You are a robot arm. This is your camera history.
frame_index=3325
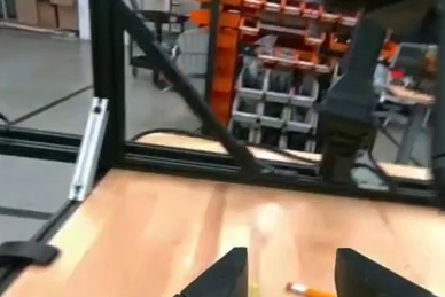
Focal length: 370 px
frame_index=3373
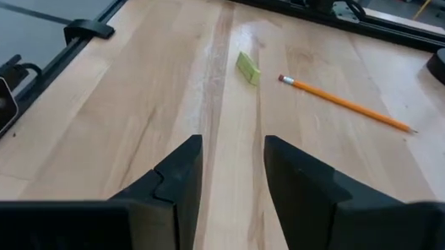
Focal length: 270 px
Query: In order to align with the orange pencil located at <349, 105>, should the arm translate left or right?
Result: Right.
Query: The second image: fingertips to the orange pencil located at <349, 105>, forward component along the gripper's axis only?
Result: Roughly 242 mm ahead of the tips.
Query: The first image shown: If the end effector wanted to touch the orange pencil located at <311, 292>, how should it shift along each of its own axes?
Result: Roughly 46 mm to the right, 167 mm down and 228 mm forward.
